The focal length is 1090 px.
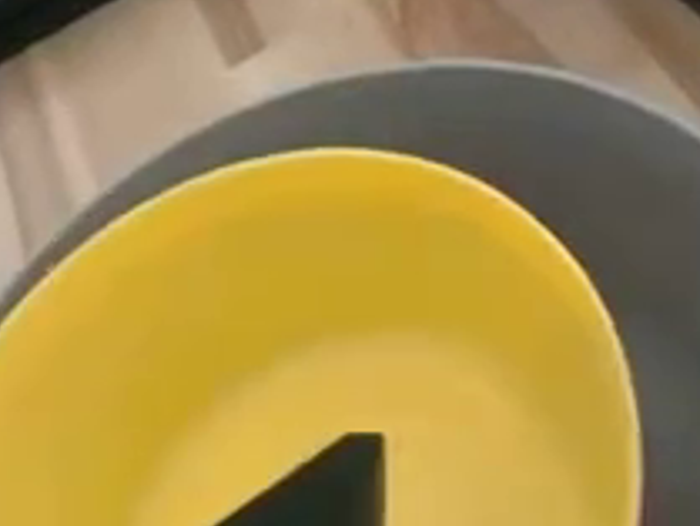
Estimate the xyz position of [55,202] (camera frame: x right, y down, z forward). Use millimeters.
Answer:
(-77, -16, 301)

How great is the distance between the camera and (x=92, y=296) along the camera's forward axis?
0.195 meters

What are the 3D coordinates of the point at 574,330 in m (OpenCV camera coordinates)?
(0.034, 0.010, 0.159)

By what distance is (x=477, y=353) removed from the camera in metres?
0.189

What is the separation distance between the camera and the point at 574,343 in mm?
160

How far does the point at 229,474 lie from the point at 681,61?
14.1 cm

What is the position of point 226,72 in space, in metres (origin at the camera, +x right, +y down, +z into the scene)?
(-0.033, -0.052, 0.305)

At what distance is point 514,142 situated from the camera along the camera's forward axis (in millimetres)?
192

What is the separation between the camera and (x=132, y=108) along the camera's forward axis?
1.018ft

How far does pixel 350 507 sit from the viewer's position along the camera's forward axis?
0.087m

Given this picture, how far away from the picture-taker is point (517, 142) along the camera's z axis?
19.2cm

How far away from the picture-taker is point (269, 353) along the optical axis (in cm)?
20.5

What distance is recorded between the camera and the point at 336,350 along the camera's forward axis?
0.203 meters

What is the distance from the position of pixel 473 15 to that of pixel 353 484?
8.38 inches
